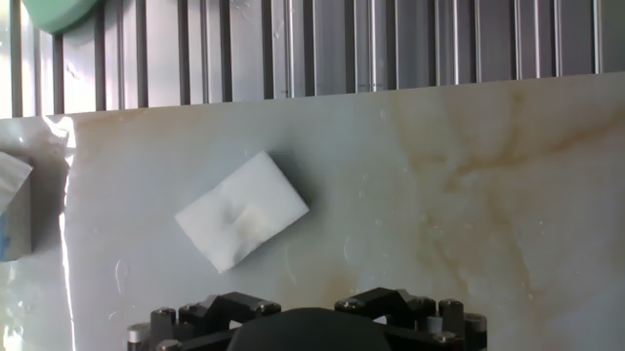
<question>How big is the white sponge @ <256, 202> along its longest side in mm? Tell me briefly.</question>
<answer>I'd say 100 millimetres.</answer>
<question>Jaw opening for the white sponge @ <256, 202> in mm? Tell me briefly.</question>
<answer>Somewhere near 64 millimetres.</answer>
